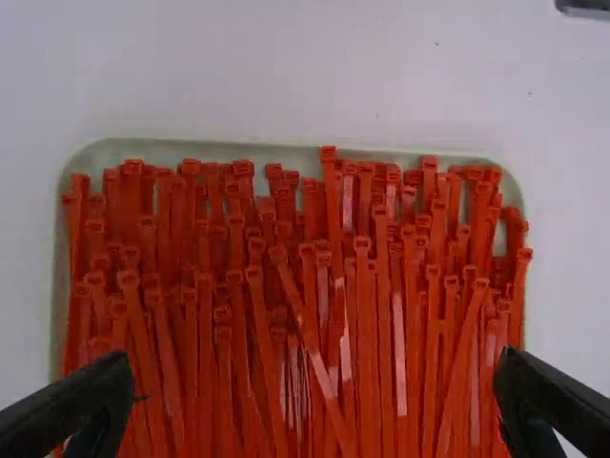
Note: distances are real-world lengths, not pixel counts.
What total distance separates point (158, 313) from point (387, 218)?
0.424ft

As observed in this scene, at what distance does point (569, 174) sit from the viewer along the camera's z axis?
248 millimetres

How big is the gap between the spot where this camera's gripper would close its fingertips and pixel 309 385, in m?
0.112

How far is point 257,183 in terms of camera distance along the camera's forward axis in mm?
209

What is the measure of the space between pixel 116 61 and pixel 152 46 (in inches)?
0.84

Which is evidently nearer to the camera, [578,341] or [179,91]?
[179,91]

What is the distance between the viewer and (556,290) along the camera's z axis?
24.3 centimetres

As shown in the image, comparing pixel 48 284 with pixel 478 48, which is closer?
pixel 48 284

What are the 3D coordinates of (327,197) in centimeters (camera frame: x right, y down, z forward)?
(0.8, -1.9, 20.0)

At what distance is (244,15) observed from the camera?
21.7 centimetres

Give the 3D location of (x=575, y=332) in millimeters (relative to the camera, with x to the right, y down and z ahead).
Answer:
(173, 66, 244)

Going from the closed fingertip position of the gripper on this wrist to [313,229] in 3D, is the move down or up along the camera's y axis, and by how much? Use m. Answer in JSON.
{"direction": "up", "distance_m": 0.036}

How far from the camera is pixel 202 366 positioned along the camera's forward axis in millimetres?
191

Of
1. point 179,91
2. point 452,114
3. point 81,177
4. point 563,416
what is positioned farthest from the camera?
point 452,114

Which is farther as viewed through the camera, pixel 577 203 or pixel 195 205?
pixel 577 203

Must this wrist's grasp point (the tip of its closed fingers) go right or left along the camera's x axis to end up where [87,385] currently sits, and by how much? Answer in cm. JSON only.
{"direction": "left", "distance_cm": 4.7}

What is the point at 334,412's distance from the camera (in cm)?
19.6

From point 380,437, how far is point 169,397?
11.5cm

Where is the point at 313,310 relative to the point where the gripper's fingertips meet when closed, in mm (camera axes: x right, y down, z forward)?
(-1, 7, 101)

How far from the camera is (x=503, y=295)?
22.2cm

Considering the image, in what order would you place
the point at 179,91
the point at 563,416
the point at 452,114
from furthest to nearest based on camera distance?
the point at 452,114 > the point at 179,91 > the point at 563,416

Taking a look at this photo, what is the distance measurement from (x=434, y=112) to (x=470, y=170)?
1.75 inches

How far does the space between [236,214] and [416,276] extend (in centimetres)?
10.3

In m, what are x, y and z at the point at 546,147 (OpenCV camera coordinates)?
(0.156, -0.057, 0.246)

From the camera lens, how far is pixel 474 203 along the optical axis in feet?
0.732

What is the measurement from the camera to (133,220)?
0.631 ft

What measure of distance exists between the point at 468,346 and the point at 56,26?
28.9cm
